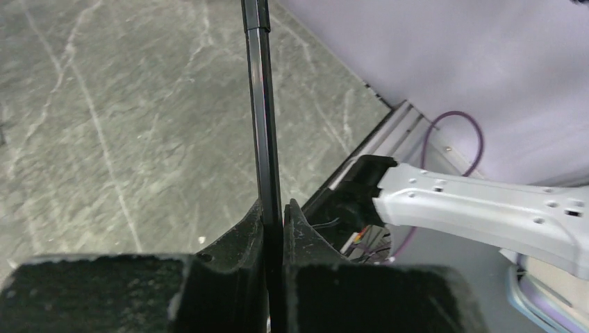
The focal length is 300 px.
camera to the point at column 98, row 28 distance pls
Reply in plain English.
Estimated at 0.487 m.

Tell me how far it is between the point at column 351, row 109 and the point at column 220, row 26. Reply in plain English.
They're about 0.290 m apart.

When you look at this photo, can you tell me which of the two, the point at column 15, row 15 or the point at column 542, row 204, is positioned farther away from the camera that took it? Reply in plain English.
My answer is the point at column 15, row 15.

From the camera's point of view, is the point at column 494, row 111 more than 1 m away?
no

